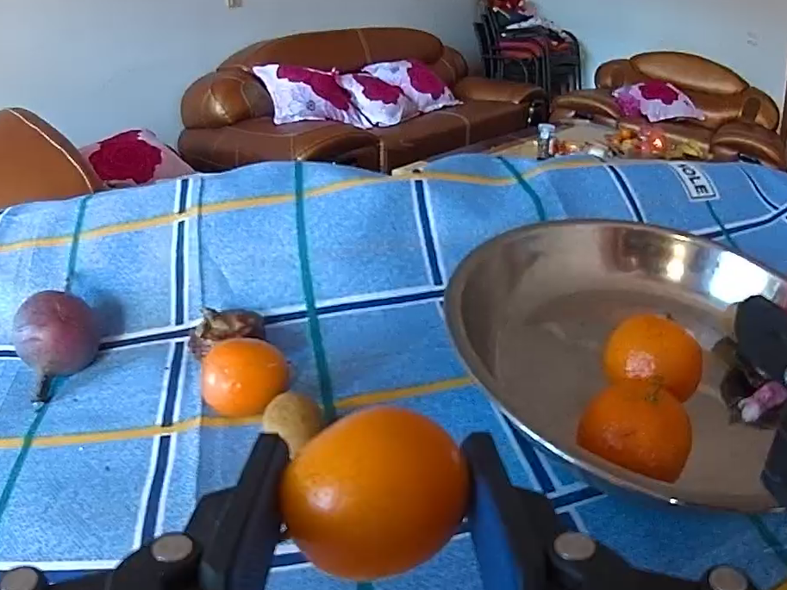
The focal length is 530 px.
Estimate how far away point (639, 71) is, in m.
3.11
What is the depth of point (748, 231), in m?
0.34
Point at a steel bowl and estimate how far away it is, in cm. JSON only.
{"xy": [527, 278], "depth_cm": 30.1}
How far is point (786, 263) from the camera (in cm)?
30.6
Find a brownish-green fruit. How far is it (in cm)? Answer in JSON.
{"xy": [295, 418], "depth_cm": 20.9}
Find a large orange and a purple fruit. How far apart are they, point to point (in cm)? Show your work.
Large orange: pixel (374, 493), depth ~ 9.3 cm
Purple fruit: pixel (55, 332), depth ~ 24.3 cm
Offset in the image plane ~ 17.0 cm
Depth offset = 24.3 - 9.3 = 15.0 cm
Total distance = sqrt(offset in the image plane**2 + depth offset**2) = sqrt(17.0**2 + 15.0**2) = 22.7 cm
